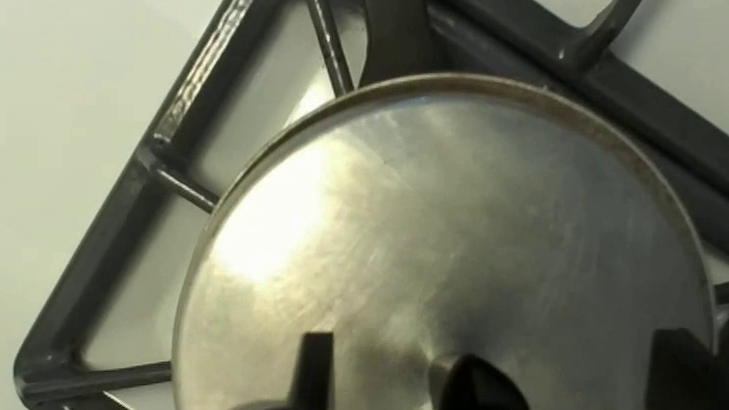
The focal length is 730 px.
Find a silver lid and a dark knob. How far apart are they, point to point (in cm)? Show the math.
Silver lid: at (477, 212), depth ≈ 19.9 cm
Dark knob: at (482, 401), depth ≈ 17.3 cm
Difference across the image ≈ 4.7 cm
Depth difference = 19.9 − 17.3 = 2.6 cm
Straight-line distance = √(difference across the image² + depth difference²) = √(4.7² + 2.6²) = 5.4 cm
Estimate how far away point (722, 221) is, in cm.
29.4
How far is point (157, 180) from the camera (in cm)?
29.4
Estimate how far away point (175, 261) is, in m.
0.309
